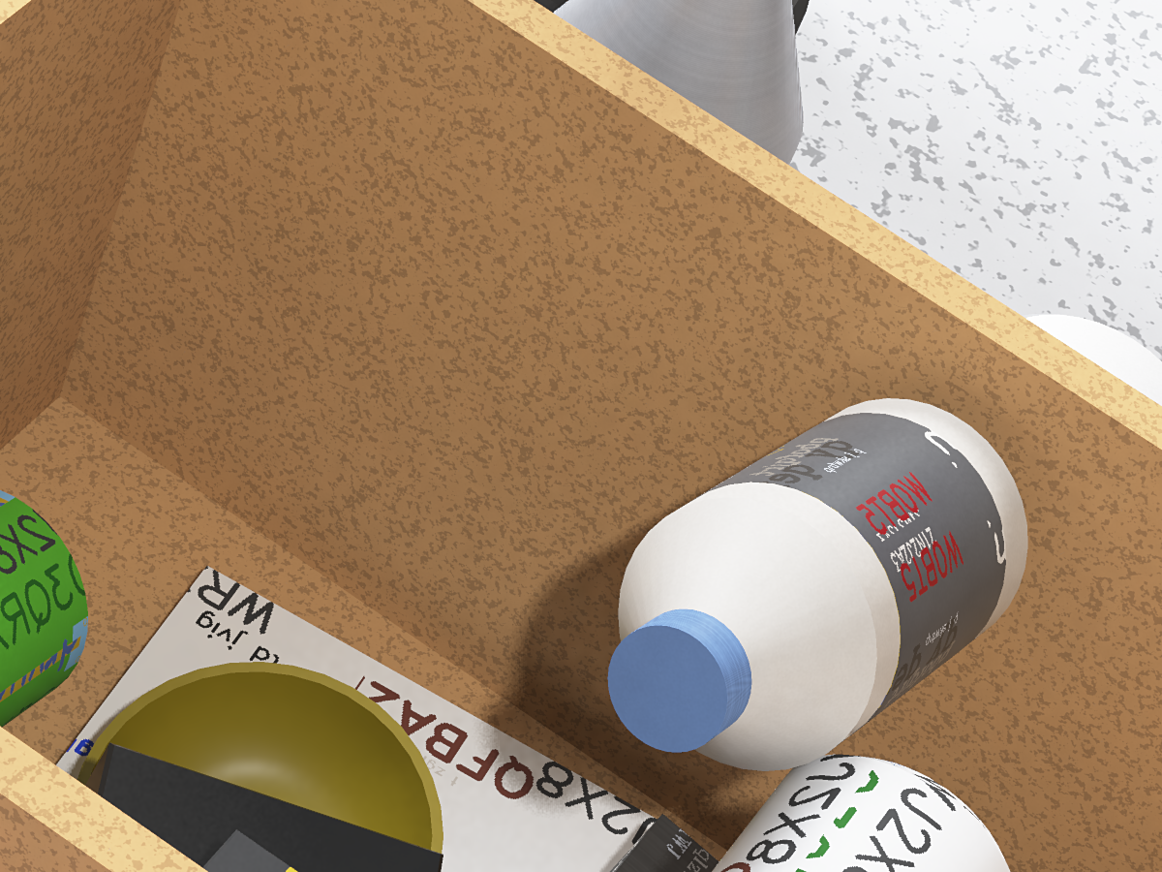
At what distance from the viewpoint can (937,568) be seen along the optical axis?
3.238 ft

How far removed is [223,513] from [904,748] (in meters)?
0.220

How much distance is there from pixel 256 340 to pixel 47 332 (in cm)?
6.1

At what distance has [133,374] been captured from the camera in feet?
3.951

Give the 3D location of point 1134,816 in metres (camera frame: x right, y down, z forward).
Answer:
(0.147, 0.101, 1.098)

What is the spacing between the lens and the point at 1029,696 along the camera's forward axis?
3.588ft

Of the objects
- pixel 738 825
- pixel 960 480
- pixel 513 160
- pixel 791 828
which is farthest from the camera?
pixel 738 825

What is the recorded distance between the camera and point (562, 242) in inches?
42.92

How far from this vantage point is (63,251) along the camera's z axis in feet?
3.770

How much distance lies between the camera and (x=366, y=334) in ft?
3.760

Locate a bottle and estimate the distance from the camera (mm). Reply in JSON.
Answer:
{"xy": [816, 586], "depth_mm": 949}

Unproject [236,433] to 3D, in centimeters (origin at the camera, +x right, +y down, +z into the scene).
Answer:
(-9.9, -0.1, 119.5)

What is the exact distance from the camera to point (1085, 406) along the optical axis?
1031 mm

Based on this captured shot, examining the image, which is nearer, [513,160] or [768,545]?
[768,545]

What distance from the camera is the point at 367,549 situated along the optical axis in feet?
3.918

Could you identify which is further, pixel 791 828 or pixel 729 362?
pixel 729 362

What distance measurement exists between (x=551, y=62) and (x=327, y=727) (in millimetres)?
192

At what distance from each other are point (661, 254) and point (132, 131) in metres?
0.163
